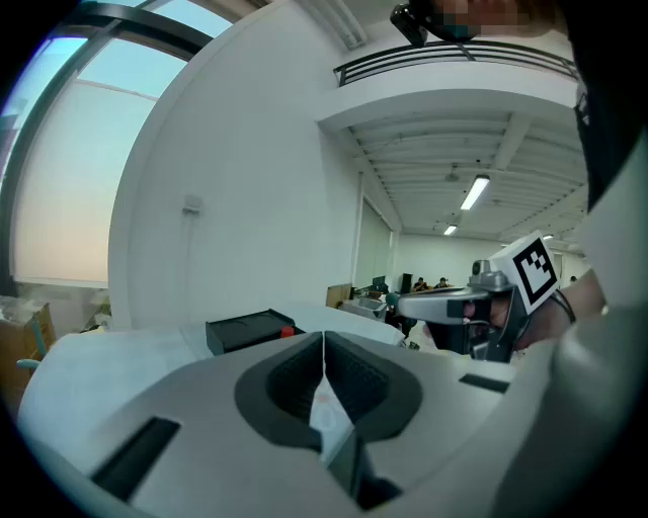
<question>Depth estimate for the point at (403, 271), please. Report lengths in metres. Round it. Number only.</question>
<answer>4.99</answer>
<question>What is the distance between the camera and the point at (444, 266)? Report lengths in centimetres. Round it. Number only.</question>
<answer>444</answer>
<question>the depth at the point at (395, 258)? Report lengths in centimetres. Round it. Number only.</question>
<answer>505</answer>
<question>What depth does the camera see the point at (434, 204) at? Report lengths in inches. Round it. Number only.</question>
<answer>121</answer>
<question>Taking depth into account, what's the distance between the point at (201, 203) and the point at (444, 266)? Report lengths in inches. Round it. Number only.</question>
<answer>241</answer>
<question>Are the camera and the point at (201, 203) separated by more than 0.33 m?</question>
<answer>yes</answer>
